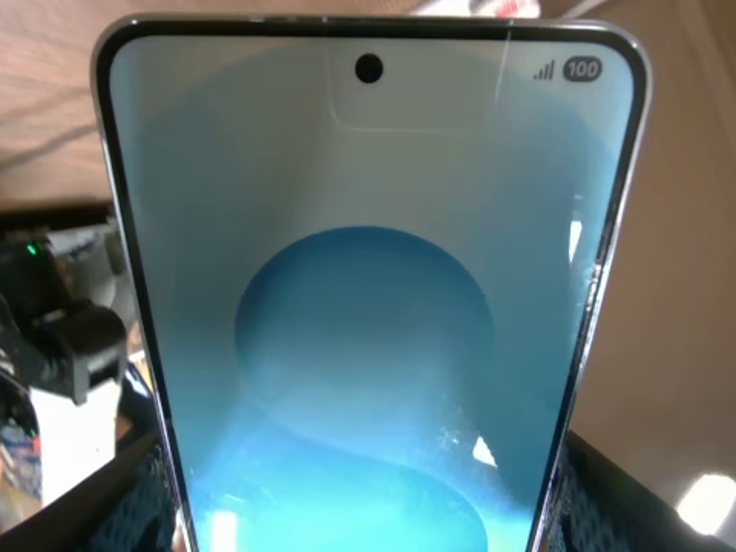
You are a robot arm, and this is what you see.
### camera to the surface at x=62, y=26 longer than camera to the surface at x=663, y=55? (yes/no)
no

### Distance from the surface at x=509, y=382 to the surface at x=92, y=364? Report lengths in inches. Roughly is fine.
18 inches

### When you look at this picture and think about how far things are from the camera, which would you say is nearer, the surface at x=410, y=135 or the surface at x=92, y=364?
the surface at x=410, y=135

